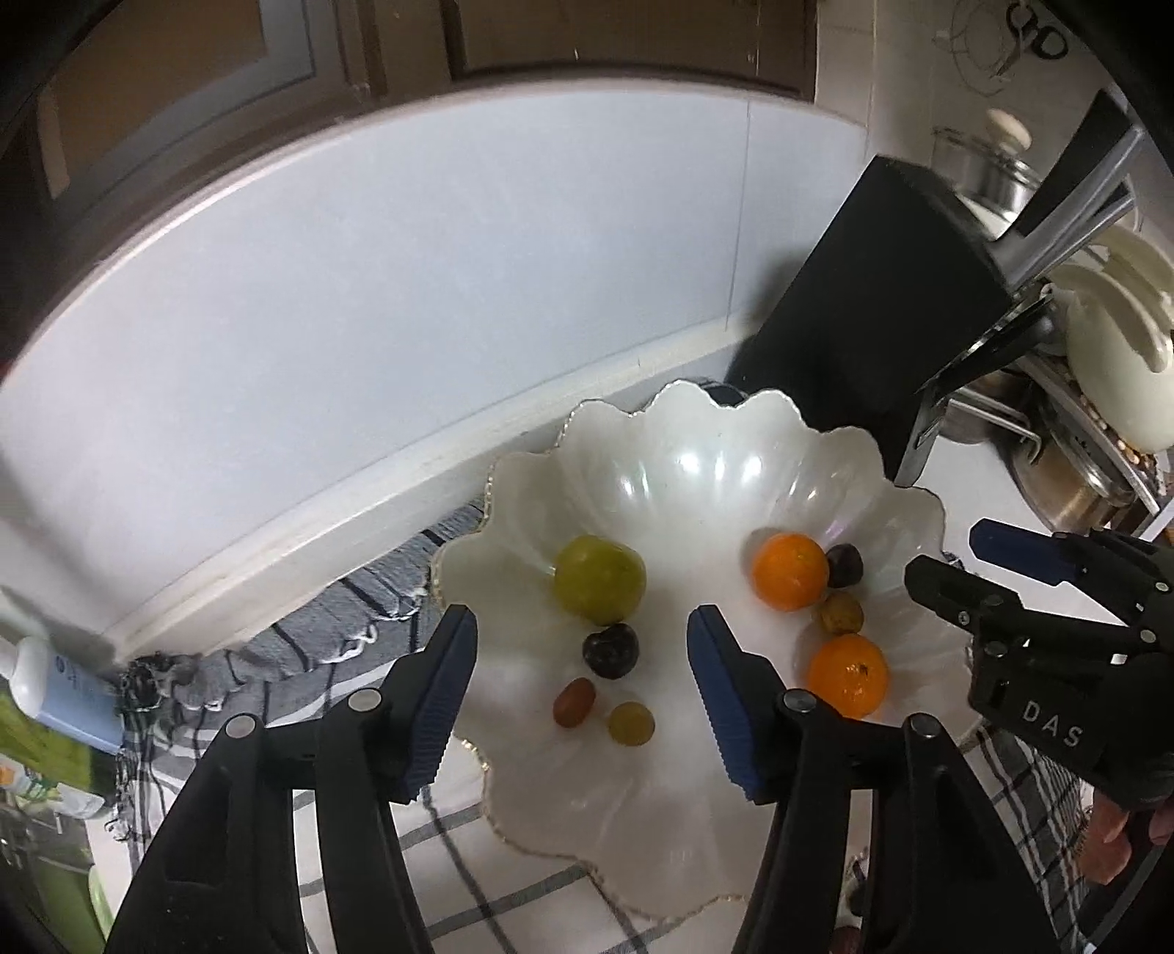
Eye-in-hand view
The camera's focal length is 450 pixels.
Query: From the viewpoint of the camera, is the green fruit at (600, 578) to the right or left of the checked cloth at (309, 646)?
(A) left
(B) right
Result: B
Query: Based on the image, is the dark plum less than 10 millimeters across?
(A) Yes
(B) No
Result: B
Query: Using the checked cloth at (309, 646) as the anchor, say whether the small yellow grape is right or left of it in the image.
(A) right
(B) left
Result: A
